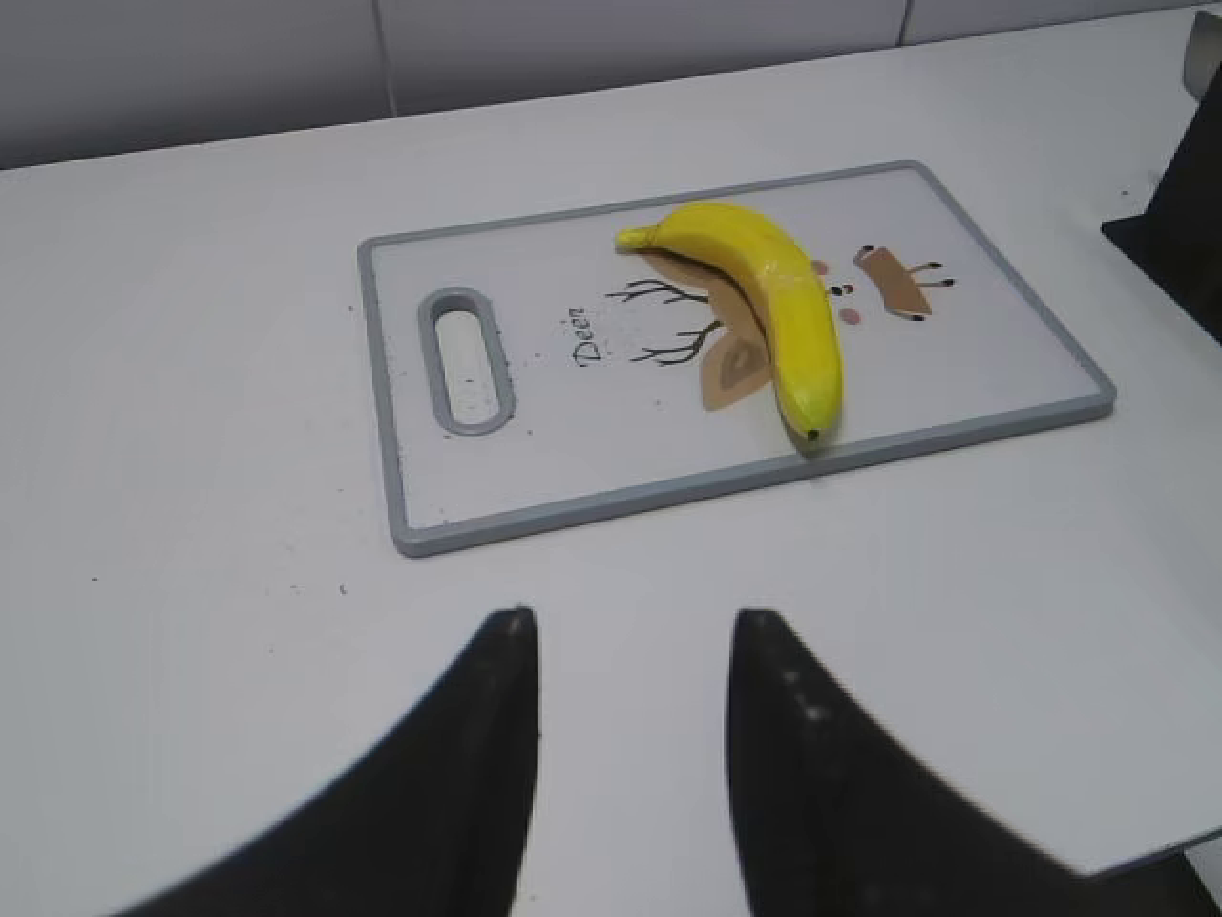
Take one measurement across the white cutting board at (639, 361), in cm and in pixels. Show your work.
Real span ~ 35.1 cm
Opposite edges: (379, 399), (1040, 303)
Span in the image = sqrt((1040 - 379)**2 + (399 - 303)**2) = 668 px
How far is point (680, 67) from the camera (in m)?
0.693
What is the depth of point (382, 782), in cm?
7.8
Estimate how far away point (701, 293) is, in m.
0.509
